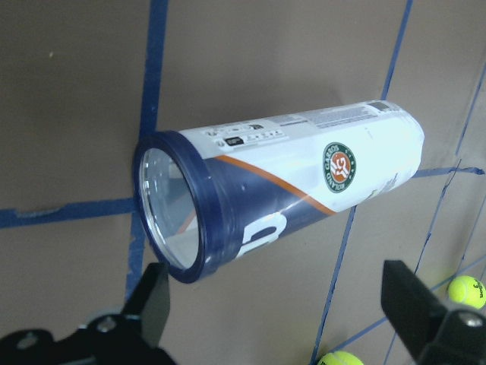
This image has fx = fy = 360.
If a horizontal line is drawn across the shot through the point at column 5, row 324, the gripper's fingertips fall above it.
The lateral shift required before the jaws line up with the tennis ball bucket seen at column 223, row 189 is 0.9 inches left.
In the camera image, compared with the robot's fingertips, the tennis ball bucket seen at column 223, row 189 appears higher.
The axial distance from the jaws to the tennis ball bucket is 0.3 inches.
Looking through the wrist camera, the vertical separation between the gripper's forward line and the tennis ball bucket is 1.3 inches up.
